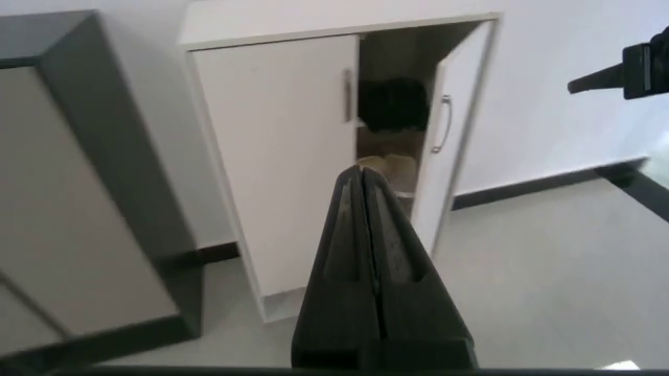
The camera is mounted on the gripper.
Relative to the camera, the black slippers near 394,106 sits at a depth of 0.716 meters.
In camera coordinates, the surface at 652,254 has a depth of 1.102 meters.
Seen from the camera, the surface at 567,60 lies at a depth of 0.965 meters.
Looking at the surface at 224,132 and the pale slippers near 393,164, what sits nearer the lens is the surface at 224,132.
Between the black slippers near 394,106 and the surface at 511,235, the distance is 0.709 meters.
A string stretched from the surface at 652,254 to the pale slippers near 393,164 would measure 0.964 meters.
